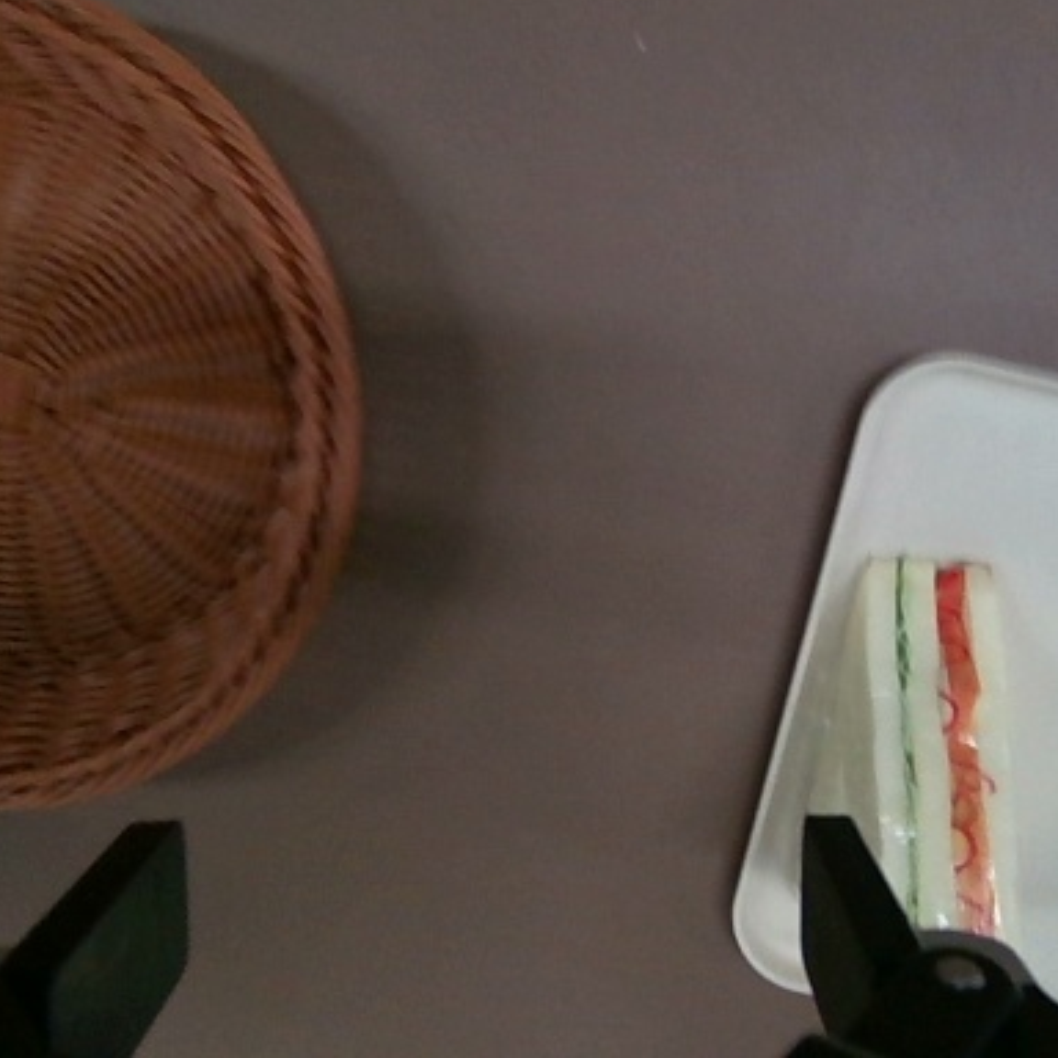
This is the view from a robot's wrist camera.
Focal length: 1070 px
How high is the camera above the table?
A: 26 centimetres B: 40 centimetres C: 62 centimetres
B
